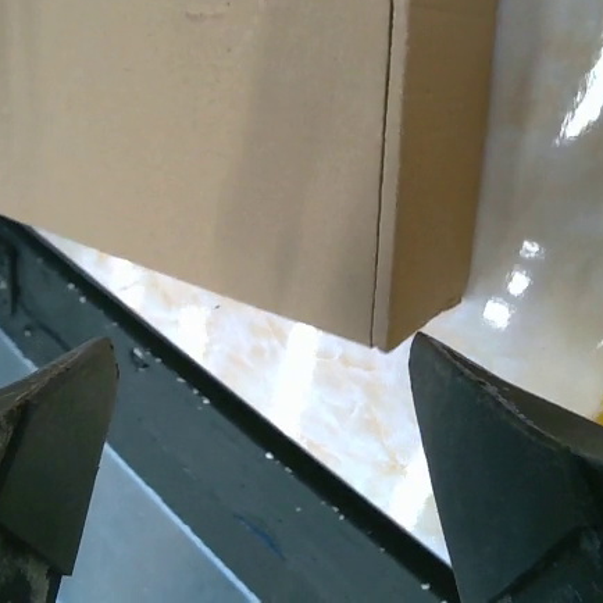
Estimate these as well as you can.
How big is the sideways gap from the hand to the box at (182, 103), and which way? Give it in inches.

1.1 inches left.

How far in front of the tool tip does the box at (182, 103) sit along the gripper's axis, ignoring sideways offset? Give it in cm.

~8.5 centimeters.

